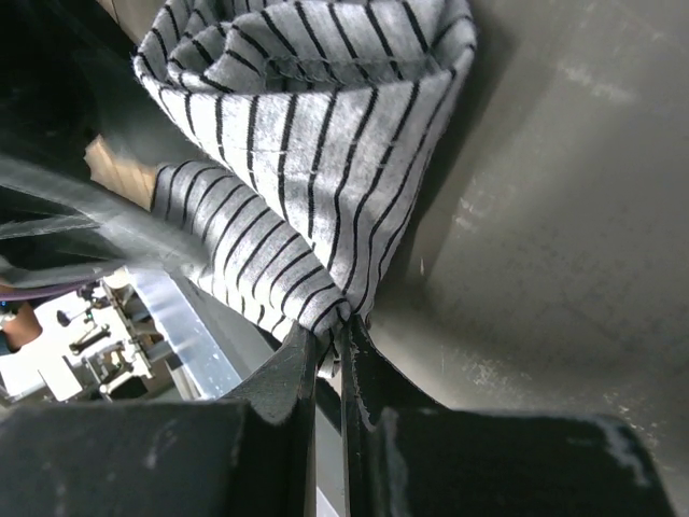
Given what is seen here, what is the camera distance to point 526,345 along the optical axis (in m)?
0.10

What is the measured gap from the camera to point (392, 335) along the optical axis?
0.15 metres

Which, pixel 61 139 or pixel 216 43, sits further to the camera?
pixel 61 139

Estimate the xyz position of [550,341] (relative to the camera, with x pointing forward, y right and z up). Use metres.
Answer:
(0.092, 0.045, -0.018)

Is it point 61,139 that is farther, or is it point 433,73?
point 61,139

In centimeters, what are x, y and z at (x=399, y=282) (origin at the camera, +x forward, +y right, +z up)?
(12.8, 1.7, -0.6)

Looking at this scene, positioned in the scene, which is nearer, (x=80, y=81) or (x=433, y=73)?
(x=433, y=73)

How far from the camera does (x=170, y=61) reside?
0.08 m

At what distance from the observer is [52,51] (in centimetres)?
14.6

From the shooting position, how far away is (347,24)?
0.07 meters

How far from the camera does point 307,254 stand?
12.0 cm

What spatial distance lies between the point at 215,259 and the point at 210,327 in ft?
0.90

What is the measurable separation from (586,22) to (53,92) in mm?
177

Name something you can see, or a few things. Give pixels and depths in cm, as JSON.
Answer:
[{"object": "underwear", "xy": [301, 140], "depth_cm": 7.4}]

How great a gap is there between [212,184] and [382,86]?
0.08 meters

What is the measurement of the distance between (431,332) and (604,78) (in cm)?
8.2

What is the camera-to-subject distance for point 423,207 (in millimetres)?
105

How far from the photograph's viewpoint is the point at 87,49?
0.459 feet
